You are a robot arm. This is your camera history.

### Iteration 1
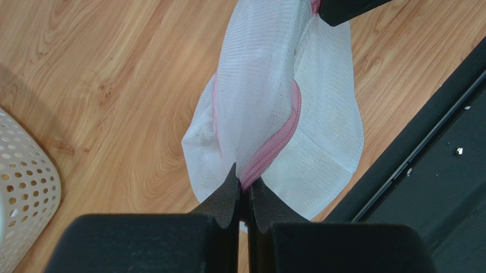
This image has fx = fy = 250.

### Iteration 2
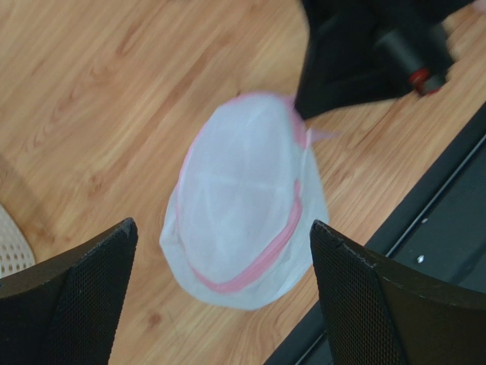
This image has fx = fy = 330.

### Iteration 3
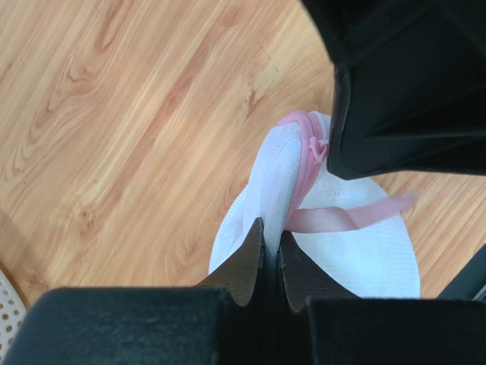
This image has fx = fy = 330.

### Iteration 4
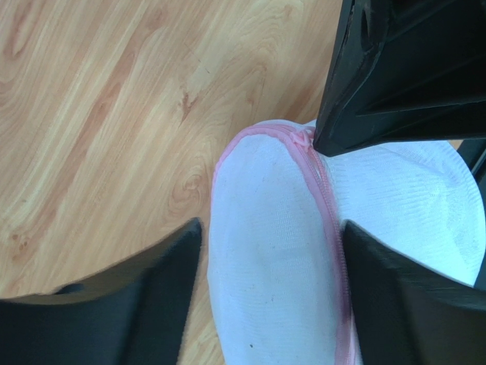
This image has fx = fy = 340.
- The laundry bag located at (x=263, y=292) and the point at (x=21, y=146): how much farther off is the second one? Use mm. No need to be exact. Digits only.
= 149
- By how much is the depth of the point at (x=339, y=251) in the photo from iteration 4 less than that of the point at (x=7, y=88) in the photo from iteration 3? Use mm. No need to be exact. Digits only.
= 225
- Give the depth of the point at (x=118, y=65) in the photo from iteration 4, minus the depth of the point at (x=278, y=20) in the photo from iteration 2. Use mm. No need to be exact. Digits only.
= -89
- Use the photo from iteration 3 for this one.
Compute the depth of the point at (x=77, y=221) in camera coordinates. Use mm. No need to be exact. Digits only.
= 332
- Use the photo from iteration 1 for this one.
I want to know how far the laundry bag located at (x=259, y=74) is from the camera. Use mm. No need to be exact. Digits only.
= 114
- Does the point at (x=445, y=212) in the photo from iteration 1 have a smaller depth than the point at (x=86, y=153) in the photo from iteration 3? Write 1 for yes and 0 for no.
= 1
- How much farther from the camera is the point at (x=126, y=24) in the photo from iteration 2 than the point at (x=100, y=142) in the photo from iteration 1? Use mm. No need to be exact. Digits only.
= 114
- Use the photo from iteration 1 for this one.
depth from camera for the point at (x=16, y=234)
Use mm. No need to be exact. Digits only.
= 247
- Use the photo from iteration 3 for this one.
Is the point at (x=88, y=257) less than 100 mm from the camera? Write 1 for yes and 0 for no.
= 0
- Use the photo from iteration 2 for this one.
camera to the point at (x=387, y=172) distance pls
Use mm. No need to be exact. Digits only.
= 345
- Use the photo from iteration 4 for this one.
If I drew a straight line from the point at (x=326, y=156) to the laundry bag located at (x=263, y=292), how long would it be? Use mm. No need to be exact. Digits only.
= 70
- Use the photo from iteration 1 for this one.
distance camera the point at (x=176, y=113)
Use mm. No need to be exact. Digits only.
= 265
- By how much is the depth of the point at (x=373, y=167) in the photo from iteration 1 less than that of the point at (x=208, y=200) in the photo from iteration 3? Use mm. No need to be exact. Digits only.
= 53
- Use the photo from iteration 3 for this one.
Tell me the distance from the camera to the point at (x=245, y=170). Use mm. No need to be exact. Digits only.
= 274
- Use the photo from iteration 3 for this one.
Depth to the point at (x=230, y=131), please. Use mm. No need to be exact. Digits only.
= 278
